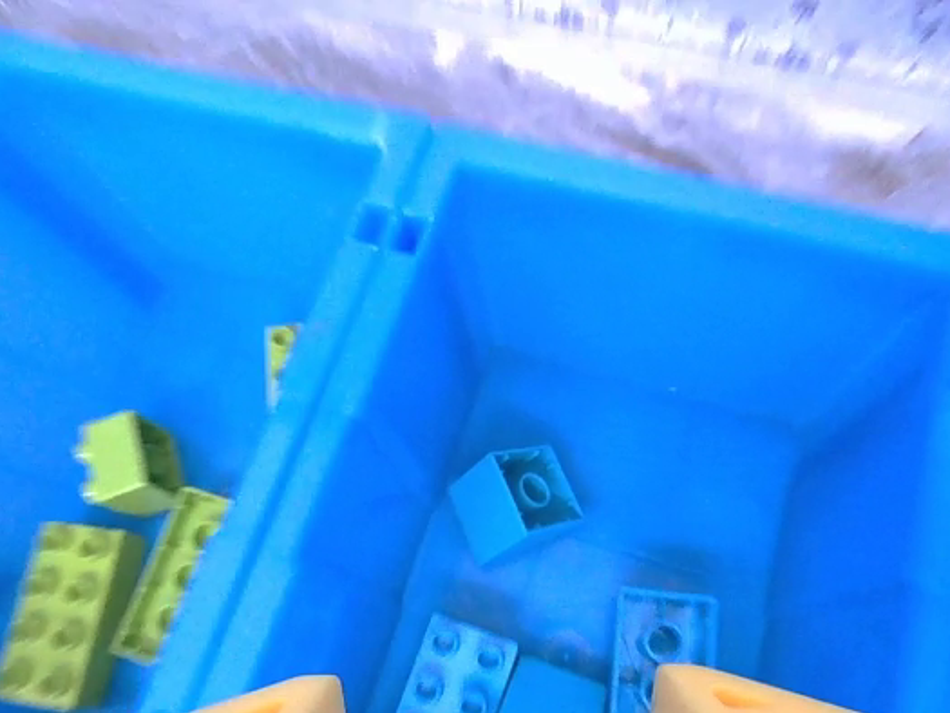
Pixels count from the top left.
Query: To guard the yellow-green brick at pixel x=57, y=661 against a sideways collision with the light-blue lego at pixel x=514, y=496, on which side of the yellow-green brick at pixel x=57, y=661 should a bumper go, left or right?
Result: right
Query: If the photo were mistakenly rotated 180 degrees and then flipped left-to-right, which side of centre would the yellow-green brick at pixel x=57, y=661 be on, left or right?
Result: left
